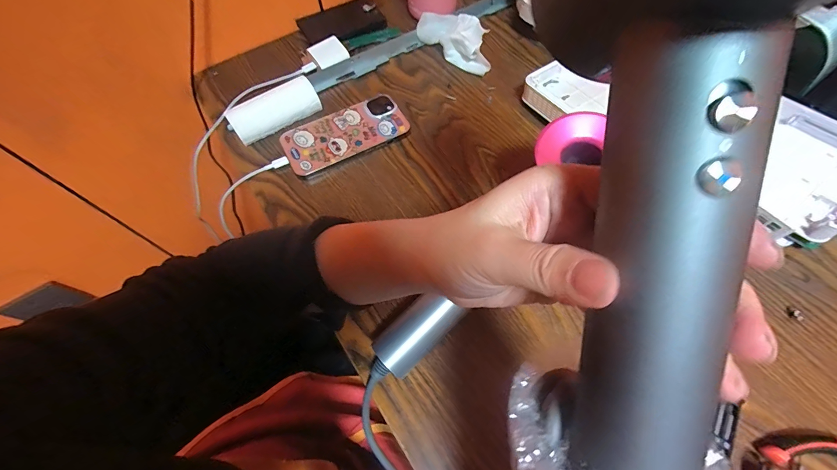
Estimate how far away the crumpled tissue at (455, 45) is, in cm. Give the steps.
Edge pixels: (419, 19), (490, 67)
Real span parallel to the image plane ~ 11.8 cm
Span in the image = sqrt((490 - 419)**2 + (67 - 19)**2) = 86 px
Focal length ~ 350 px
Depth = focal length * real span / span in the image = 350 * 11.8 / 86 = 48.0 cm
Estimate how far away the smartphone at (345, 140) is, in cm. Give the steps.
Edge pixels: (287, 159), (400, 110)
Real span parallel to the image plane ~ 14.8 cm
Span in the image = sqrt((400 - 287)**2 + (159 - 110)**2) = 123 px
Depth = focal length * real span / span in the image = 350 * 14.8 / 123 = 42.1 cm
